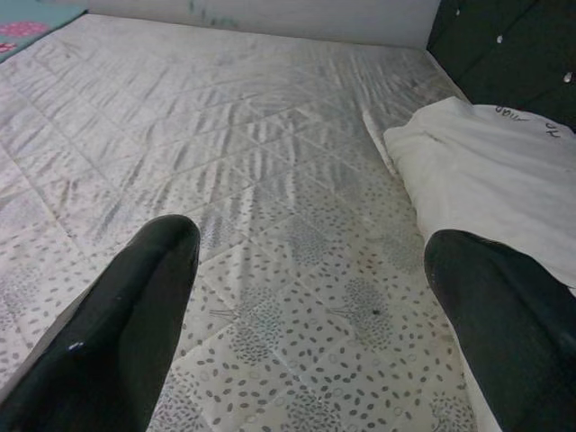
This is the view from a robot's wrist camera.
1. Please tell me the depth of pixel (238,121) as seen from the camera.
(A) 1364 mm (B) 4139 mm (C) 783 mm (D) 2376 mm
C
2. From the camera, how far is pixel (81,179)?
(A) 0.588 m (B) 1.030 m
A
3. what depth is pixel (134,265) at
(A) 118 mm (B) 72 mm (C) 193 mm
B
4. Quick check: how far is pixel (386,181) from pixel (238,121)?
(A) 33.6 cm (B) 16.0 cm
A
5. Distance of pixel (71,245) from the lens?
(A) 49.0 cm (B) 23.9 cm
A
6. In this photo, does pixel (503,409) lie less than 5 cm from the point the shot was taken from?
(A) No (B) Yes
A
